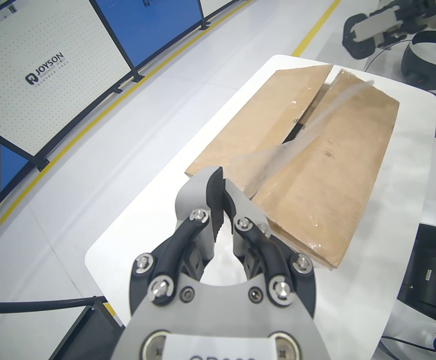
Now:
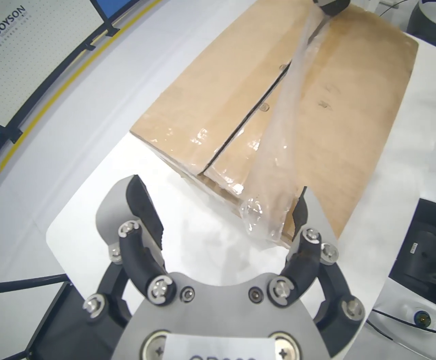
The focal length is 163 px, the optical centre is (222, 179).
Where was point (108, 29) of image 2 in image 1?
[134, 75]
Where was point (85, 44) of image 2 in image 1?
[113, 87]
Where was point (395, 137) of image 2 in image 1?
[393, 171]
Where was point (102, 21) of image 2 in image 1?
[129, 69]
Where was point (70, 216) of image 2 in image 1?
[109, 239]
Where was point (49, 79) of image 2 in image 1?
[80, 116]
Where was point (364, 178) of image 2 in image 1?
[361, 207]
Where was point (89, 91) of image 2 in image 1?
[115, 127]
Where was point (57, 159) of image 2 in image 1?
[81, 187]
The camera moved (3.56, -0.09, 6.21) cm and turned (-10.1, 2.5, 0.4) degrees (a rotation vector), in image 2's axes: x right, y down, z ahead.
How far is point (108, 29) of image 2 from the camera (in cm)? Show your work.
Same point in image 1: (134, 75)
Lens distortion: too large to triangulate
Estimated depth ≈ 157.0 cm
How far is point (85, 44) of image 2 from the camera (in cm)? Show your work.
Same point in image 1: (113, 87)
Lens distortion: too large to triangulate
Estimated depth ≈ 150.6 cm
